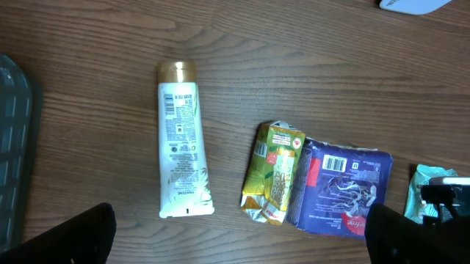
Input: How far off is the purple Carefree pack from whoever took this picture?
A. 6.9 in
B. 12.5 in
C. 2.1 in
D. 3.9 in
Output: B
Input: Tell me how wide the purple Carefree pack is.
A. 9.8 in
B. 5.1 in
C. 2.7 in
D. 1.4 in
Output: B
